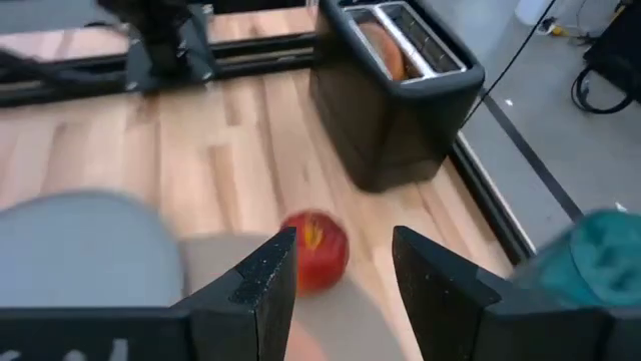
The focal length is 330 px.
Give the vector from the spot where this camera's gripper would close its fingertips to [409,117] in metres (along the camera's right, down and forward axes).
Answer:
(0.079, -0.082, 0.212)

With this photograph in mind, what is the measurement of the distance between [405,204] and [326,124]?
6.24 inches

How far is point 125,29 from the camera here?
0.575 meters

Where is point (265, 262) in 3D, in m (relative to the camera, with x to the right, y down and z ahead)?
(-0.013, 0.019, 0.078)

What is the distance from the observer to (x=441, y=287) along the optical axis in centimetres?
7.3

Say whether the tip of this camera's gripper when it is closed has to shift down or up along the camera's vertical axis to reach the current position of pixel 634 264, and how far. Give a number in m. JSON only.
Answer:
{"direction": "down", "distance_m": 0.039}

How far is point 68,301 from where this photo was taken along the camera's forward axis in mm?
324

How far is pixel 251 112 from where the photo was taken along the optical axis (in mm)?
487

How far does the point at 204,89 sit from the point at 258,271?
1.623ft

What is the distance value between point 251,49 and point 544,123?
5.972 feet

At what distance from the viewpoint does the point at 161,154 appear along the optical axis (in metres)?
0.436

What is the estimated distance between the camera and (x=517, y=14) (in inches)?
94.93

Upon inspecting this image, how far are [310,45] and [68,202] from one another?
0.433 m

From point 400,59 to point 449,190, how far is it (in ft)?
0.627

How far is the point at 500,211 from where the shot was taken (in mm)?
403

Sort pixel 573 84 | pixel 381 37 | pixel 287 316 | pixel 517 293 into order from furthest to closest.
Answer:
pixel 573 84 > pixel 381 37 > pixel 287 316 > pixel 517 293

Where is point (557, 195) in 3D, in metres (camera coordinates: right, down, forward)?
(1.112, 0.059, 1.499)

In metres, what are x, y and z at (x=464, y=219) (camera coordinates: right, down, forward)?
(0.186, 0.047, 0.413)

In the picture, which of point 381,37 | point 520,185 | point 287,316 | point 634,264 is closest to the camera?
point 287,316

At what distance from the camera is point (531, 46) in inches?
86.11

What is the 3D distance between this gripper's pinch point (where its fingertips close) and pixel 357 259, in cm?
27.6

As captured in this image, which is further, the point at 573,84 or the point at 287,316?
the point at 573,84

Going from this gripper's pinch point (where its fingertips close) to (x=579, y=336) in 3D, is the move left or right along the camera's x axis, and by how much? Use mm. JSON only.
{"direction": "right", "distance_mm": 21}

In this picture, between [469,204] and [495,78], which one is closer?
[469,204]

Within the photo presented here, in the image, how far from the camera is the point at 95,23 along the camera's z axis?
58.0 centimetres

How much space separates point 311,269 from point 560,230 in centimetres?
153.7

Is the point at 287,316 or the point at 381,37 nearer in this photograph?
the point at 287,316
